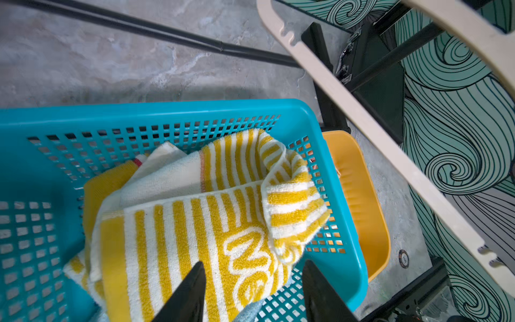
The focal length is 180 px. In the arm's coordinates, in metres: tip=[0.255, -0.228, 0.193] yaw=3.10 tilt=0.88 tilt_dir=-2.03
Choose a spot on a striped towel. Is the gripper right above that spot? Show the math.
Striped towel: pixel (195, 223)
Spot straight below the gripper: (217, 250)
Offset right in the picture ≈ -0.020 m
Offset up in the picture ≈ 0.021 m
Picture right, in the arm's axes = (cos(yaw), sin(yaw)) = (cos(3.10), sin(3.10)) = (-0.999, 0.042)
Picture up, in the arm's axes = (-sin(yaw), cos(yaw)) = (-0.042, -0.999)
Move = offset right * picture right + offset up * picture up = -0.020 * (-0.999, 0.042) + 0.021 * (-0.042, -0.999) = (0.019, -0.022) m
New position = tip + move = (0.255, -0.228) + (0.019, -0.022) = (0.274, -0.250) m
Distance to move = sqrt(0.019^2 + (-0.022)^2) = 0.029 m
Lined up (within 0.02 m)? 0.029 >= 0.02, so no
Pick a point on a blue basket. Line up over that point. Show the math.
Blue basket: pixel (167, 111)
Spot straight below the gripper: (217, 250)
Offset right in the picture ≈ -0.056 m
Offset up in the picture ≈ 0.116 m
Picture right, in the arm's axes = (cos(yaw), sin(yaw)) = (cos(3.10), sin(3.10)) = (-0.999, 0.042)
Picture up, in the arm's axes = (-sin(yaw), cos(yaw)) = (-0.042, -0.999)
Move = offset right * picture right + offset up * picture up = -0.056 * (-0.999, 0.042) + 0.116 * (-0.042, -0.999) = (0.051, -0.118) m
New position = tip + move = (0.255, -0.228) + (0.051, -0.118) = (0.306, -0.346) m
Distance to move = sqrt(0.051^2 + (-0.118)^2) = 0.129 m
Lined up before the move (within 0.02 m)? 0.129 >= 0.02, so no
